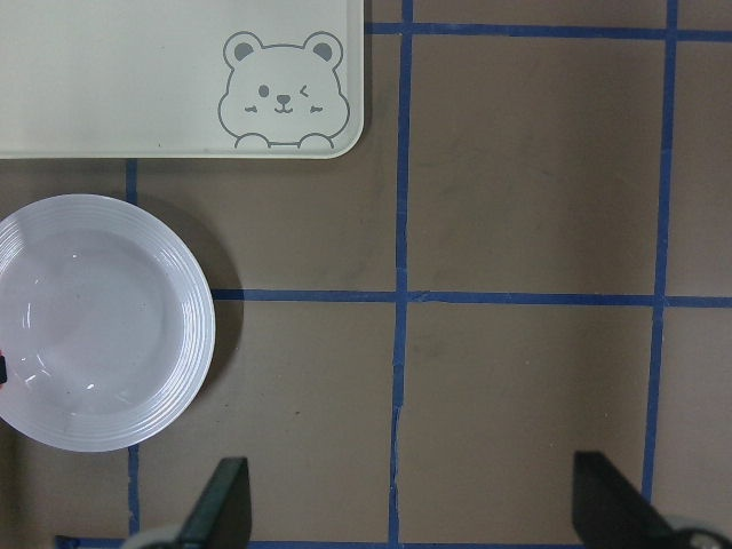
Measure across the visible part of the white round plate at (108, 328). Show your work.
Physical size ~ 22.2 cm
Opposite edges: (107, 198), (107, 450)
Apparent size = 450 - 198 = 252 px
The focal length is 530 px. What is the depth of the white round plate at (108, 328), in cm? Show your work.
Distance = focal length * physical size / apparent size = 530 * 22.2 / 252 = 46.7 cm
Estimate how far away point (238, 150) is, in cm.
47.3
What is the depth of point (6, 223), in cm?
44.4
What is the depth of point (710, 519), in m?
0.51
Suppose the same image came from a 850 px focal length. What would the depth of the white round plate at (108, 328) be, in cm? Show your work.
Distance = focal length * physical size / apparent size = 850 * 22.2 / 252 = 74.9 cm
